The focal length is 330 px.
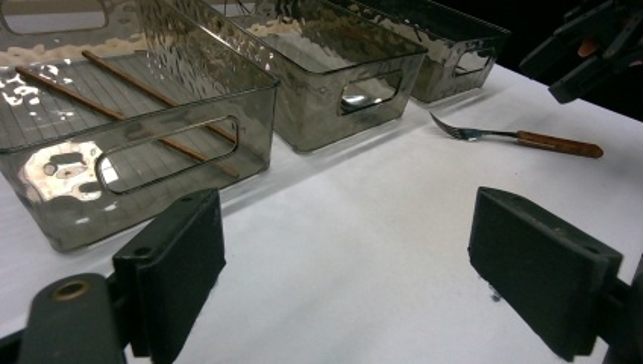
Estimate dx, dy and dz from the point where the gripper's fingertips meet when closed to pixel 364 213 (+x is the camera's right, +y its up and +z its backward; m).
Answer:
(0.023, -0.016, -0.137)

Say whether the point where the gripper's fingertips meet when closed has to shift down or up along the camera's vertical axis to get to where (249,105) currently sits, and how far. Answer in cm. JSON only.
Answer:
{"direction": "up", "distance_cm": 5.7}

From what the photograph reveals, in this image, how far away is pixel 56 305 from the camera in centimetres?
5.6

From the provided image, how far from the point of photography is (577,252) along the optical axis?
0.206ft

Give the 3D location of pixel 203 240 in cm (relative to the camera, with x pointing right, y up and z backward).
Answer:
(-3.1, -1.5, -8.5)

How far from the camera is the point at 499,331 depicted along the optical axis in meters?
0.194

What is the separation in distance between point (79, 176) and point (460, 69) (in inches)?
15.42

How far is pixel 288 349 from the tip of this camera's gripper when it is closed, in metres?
0.099

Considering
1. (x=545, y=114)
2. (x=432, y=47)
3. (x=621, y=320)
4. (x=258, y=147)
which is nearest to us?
(x=621, y=320)

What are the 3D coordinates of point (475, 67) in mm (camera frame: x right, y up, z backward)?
(196, 146, -416)

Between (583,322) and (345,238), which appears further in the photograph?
(345,238)

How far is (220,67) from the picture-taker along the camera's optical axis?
0.272 meters

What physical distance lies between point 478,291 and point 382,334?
0.248ft

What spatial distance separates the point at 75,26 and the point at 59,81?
65 millimetres

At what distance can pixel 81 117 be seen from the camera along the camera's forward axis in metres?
0.278

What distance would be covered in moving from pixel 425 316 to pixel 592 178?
0.277 m

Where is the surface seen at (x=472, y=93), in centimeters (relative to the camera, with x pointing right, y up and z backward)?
(20.8, 12.3, -45.2)

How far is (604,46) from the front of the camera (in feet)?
1.035

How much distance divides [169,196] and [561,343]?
0.683ft

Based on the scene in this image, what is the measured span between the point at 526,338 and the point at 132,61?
1.439 ft

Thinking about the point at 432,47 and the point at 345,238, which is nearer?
the point at 345,238

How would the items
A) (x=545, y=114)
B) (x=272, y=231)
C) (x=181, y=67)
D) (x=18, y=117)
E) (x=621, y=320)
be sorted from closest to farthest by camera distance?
(x=621, y=320), (x=272, y=231), (x=18, y=117), (x=181, y=67), (x=545, y=114)

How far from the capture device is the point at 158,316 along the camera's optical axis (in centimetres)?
6.5

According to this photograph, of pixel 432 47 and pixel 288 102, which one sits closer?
pixel 288 102

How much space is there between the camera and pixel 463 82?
0.420m

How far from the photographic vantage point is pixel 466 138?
35.4 centimetres

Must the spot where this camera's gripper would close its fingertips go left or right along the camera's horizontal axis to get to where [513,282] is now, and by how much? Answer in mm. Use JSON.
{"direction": "right", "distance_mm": 37}
